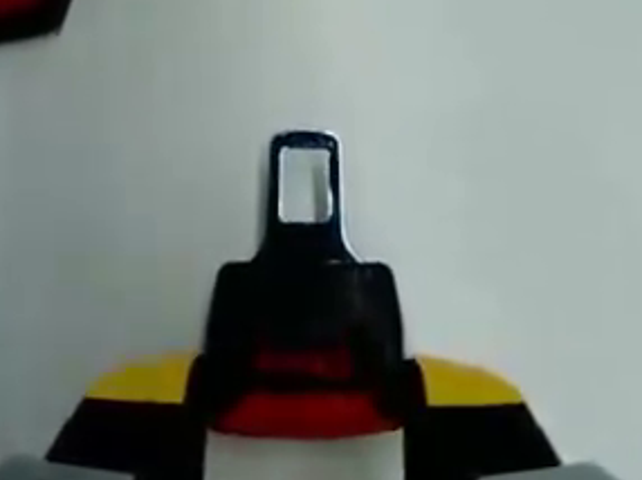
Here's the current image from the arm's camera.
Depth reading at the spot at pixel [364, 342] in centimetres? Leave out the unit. 11.8
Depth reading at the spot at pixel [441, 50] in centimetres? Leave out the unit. 17.9
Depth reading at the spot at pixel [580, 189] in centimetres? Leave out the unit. 16.4
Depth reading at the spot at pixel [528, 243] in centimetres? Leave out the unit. 15.7
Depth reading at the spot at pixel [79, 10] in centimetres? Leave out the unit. 17.7
